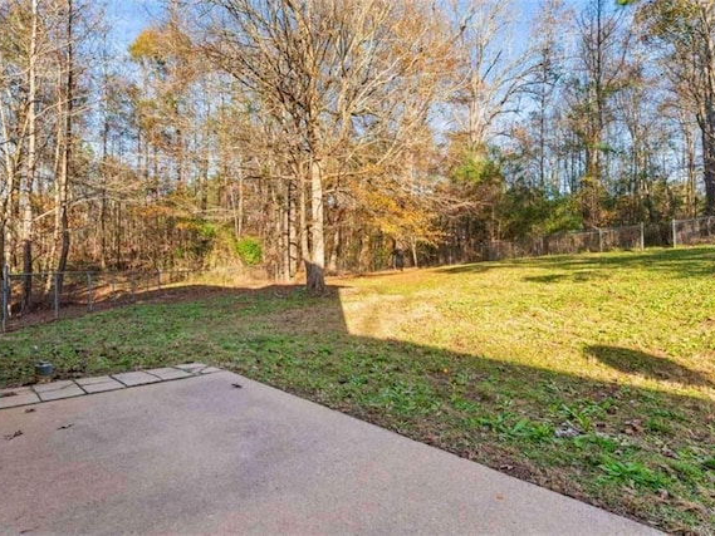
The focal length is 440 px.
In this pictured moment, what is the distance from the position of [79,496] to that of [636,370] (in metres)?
4.51

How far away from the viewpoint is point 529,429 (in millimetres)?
2696

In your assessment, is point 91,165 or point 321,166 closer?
point 321,166

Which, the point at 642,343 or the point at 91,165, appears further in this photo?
the point at 91,165

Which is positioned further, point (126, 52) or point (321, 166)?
point (126, 52)

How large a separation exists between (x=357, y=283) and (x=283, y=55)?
6.03 m

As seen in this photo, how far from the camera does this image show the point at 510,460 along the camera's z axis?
2.25 meters

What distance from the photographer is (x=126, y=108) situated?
14.9 metres

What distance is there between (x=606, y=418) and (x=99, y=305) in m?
11.0

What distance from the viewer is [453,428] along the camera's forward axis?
106 inches

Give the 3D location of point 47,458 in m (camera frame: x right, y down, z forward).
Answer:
(-1.54, 0.95, 2.13)

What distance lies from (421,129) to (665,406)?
7359 millimetres

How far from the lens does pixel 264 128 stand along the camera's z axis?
9.39 m

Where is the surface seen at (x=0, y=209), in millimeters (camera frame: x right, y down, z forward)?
(-8483, -1405, 10174)

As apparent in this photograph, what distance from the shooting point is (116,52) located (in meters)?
11.6

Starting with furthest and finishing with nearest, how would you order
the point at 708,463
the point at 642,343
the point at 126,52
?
the point at 126,52
the point at 642,343
the point at 708,463

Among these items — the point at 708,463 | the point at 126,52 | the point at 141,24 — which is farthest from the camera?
the point at 126,52

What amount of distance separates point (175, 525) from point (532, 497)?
144 cm

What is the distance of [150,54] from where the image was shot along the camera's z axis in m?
14.9

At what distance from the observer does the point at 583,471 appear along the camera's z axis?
7.00ft

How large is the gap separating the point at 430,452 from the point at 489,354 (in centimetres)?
267

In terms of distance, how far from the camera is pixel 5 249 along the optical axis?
35.4ft

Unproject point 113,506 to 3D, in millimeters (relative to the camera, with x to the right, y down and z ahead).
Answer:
(-974, 953, 1720)
